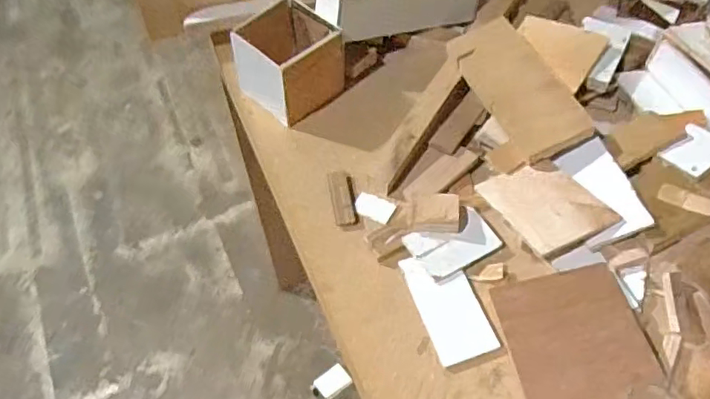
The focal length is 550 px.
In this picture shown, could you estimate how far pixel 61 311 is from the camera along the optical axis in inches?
53.57

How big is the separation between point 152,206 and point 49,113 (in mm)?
482

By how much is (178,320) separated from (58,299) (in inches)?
12.59

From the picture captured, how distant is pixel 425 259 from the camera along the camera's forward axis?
49.0cm

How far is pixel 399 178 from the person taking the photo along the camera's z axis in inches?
21.36

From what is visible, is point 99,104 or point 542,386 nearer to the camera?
point 542,386

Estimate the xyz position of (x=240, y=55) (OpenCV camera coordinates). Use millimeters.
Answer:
(-120, -152, 573)

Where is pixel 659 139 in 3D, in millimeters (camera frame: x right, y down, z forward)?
(288, -56, 525)

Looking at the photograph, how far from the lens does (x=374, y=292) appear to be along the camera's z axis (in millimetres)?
483

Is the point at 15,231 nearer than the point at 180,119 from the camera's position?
Yes

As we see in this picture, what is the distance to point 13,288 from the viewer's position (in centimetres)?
138.9

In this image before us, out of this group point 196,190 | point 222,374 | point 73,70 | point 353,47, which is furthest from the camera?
point 73,70

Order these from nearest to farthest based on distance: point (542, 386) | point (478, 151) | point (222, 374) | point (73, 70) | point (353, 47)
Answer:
point (542, 386) < point (478, 151) < point (353, 47) < point (222, 374) < point (73, 70)

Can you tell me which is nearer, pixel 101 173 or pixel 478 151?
pixel 478 151

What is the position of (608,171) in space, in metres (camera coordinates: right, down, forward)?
(0.234, -0.026, 0.513)

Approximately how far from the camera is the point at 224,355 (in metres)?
1.302

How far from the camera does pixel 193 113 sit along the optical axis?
173.7 cm

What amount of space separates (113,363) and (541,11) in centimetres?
120.7

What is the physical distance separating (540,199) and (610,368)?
15.5cm

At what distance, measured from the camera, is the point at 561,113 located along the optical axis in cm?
53.4

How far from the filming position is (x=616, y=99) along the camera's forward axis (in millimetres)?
601

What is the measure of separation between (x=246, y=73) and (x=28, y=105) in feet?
4.735

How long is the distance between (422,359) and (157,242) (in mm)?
1190
